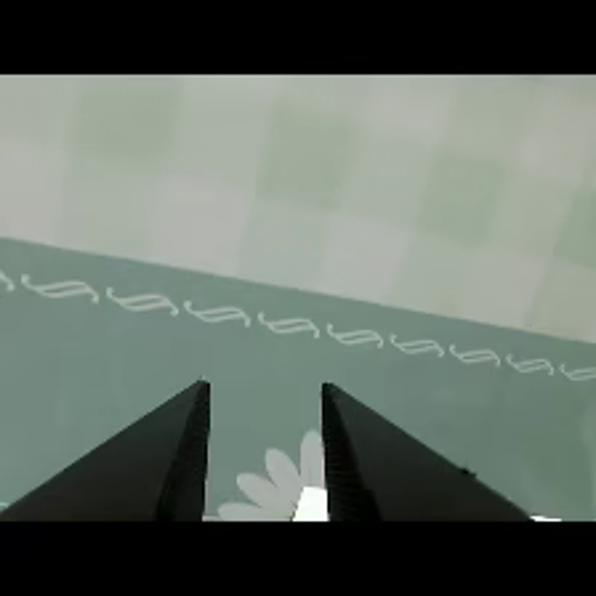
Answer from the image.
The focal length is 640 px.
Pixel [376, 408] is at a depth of 33.4cm.
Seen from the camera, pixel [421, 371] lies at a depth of 33.2cm.
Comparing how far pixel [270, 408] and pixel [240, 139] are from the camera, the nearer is pixel [240, 139].
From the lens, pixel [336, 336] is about 31.5cm away.
